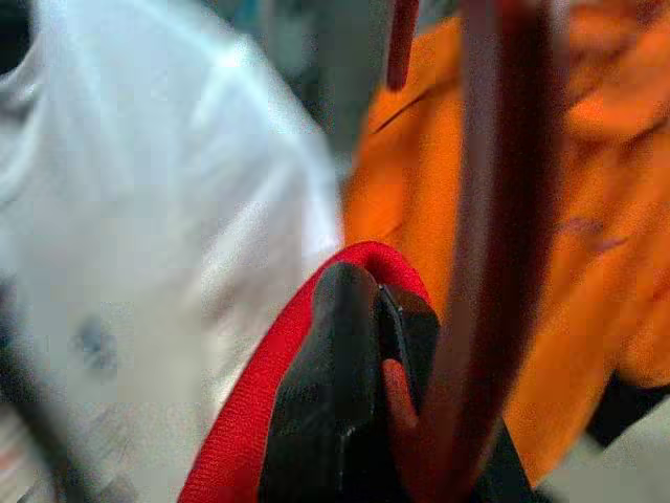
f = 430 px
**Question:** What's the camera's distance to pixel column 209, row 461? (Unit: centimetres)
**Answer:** Approximately 8.5 centimetres.

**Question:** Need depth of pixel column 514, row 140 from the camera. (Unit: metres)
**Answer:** Its depth is about 0.054 metres.

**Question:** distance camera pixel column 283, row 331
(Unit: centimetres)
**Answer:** Depth: 10.2 centimetres.

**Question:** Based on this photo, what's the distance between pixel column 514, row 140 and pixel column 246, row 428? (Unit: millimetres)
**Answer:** I'd say 72 millimetres.

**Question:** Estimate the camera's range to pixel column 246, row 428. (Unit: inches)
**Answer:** It's 3.4 inches away.

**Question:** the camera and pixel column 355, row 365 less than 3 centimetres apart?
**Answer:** Nope.

